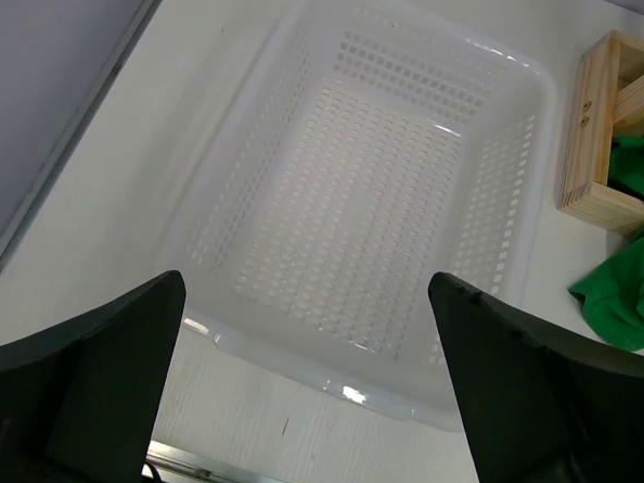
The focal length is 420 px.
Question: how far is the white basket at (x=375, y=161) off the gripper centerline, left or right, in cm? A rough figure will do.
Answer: Right 6 cm.

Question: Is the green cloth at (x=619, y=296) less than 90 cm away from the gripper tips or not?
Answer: Yes.

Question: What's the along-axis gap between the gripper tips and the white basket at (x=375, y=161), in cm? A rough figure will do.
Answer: 27 cm.

